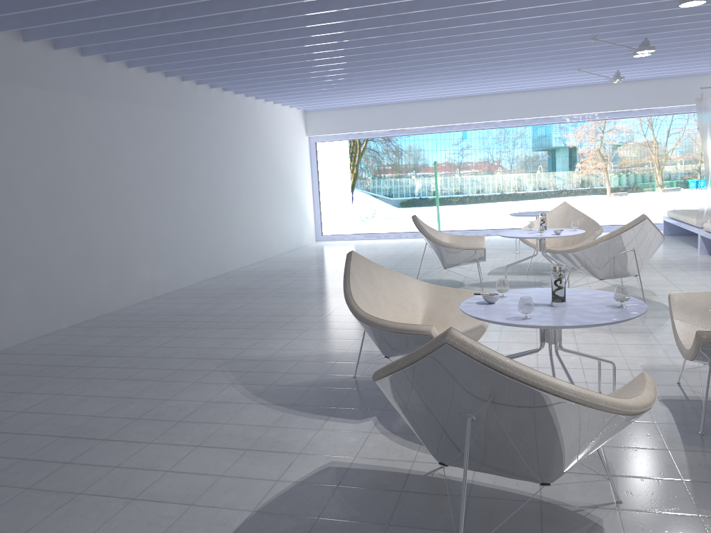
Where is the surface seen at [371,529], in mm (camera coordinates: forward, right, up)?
(2063, 55, -881)

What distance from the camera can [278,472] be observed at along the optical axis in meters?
2.51

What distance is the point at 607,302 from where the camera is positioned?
9.28 feet

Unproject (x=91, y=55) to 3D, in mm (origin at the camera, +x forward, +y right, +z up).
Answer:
(5790, -2478, 1981)

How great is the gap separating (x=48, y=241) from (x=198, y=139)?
288 centimetres

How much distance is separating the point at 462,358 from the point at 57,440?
7.46ft

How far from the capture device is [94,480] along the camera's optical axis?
99.9 inches

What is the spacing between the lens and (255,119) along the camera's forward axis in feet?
30.9

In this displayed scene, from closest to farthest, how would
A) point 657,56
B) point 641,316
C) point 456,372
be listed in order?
1. point 456,372
2. point 641,316
3. point 657,56

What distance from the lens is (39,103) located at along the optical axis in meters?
5.28

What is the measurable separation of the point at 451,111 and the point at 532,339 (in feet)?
23.9

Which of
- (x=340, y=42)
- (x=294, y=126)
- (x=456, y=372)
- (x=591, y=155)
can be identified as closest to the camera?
(x=456, y=372)

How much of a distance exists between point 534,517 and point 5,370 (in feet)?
12.3

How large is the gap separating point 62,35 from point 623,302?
4698 mm

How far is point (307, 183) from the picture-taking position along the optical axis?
11572mm

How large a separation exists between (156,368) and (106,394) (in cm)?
49

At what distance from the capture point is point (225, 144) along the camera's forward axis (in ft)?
27.8

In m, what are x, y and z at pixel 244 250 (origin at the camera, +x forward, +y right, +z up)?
(8.97, -1.62, 0.23)

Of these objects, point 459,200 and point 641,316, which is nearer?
point 641,316

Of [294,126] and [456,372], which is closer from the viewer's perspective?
[456,372]

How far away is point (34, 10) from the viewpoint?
465cm

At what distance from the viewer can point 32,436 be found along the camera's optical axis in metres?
3.05

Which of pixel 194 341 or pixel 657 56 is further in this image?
pixel 657 56
